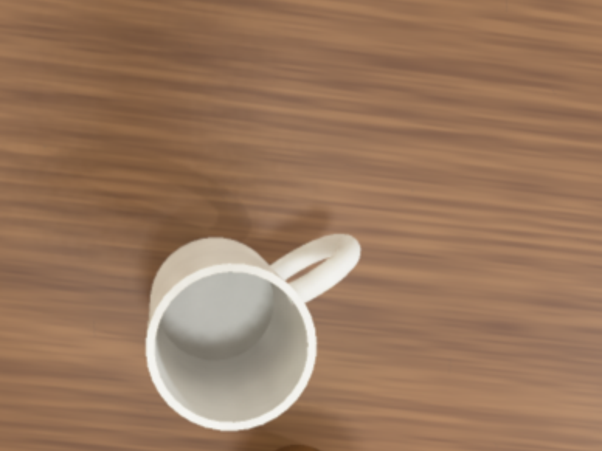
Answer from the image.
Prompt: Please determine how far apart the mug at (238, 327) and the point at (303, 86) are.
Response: 12.7 cm

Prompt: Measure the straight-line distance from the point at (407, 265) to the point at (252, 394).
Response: 12.1 cm

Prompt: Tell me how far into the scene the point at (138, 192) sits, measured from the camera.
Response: 37.5 cm

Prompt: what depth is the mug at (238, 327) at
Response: 38.7 cm

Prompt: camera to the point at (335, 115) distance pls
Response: 39.0 cm

